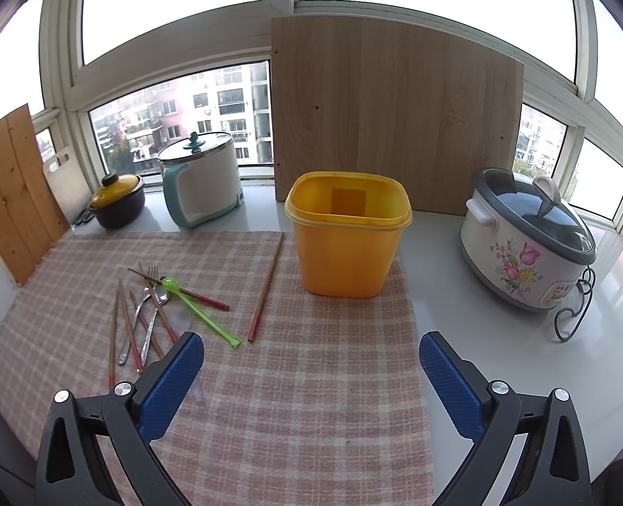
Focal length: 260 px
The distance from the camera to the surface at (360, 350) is 0.30m.
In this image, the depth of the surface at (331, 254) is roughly 0.30m.
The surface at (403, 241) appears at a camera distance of 0.46m.
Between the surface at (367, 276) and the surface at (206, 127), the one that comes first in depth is the surface at (367, 276).
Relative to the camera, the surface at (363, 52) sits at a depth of 0.37m.
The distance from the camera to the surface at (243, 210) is 0.54m.
